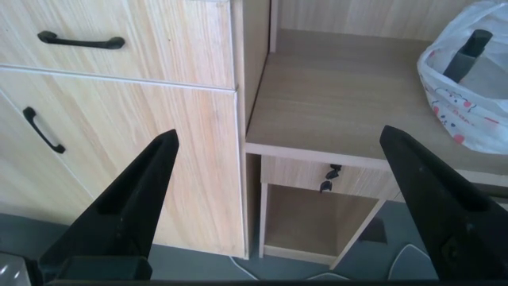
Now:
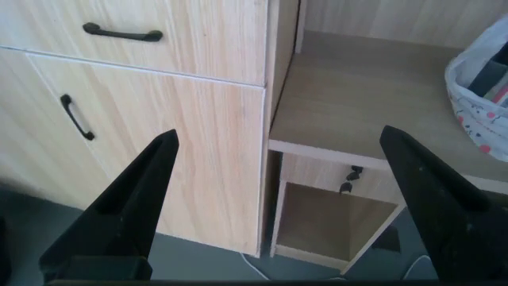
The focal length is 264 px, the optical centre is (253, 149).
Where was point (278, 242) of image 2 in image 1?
[266, 243]
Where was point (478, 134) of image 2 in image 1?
[452, 124]
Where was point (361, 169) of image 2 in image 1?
[340, 167]
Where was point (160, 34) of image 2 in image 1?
[122, 41]
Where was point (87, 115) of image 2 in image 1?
[54, 127]
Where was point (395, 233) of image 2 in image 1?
[381, 224]
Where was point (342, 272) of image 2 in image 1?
[331, 267]
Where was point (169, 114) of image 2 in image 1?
[141, 122]
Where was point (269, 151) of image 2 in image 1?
[247, 154]
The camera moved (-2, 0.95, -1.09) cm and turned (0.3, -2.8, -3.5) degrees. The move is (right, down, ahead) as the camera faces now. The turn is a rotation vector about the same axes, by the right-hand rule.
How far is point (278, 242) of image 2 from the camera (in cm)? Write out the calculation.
Same point in image 1: (266, 243)
Lens distortion: small
With the camera's turn undone = (266, 243) rotated by (-0.3, 2.8, 3.5) degrees = (273, 246)
Disparity in x = 273 − 278 = -5 px, too small to triangulate
Depth by eye ≈ 93.4 cm
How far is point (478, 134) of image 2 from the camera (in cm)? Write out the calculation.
Same point in image 1: (452, 124)
Lens distortion: small
With the camera's turn undone = (452, 124) rotated by (-0.3, 2.8, 3.5) degrees = (474, 138)
Disparity in x = 474 − 478 = -4 px, too small to triangulate
Depth by eye ≈ 48.1 cm
